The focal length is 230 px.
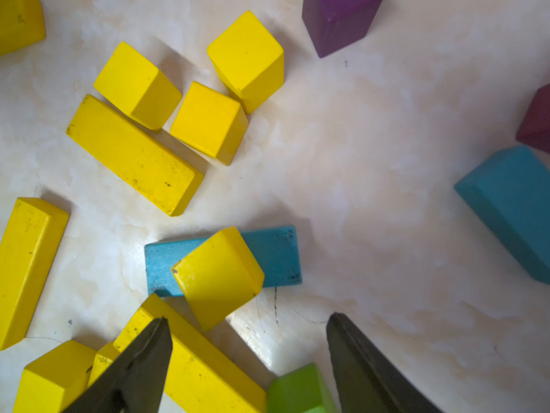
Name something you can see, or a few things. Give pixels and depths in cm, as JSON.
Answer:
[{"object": "green block", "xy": [298, 390], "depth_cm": 12.6}, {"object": "teal bar", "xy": [277, 251], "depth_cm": 12.8}, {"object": "yellow cube", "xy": [217, 271], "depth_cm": 10.1}]

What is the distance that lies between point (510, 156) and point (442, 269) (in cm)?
6.1

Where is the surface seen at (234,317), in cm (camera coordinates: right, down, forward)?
(-2.6, 6.4, 14.4)

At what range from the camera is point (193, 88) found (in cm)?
11.6

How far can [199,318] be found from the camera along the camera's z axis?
0.100 m

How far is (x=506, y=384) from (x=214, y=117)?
0.200 metres

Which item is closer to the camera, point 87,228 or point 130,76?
point 130,76

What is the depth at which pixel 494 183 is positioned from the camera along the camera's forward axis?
4.97 inches

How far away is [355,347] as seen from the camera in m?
0.079

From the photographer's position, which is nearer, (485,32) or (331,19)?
(331,19)

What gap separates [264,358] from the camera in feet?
0.469

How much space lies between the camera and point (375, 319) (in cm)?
14.1

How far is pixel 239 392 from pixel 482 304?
0.137m

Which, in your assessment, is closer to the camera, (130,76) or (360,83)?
(130,76)

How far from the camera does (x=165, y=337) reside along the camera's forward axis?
0.298 feet

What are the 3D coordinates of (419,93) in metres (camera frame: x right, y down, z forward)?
(0.082, -0.061, 0.142)

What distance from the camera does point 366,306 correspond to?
141mm

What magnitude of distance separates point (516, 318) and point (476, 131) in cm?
9.4
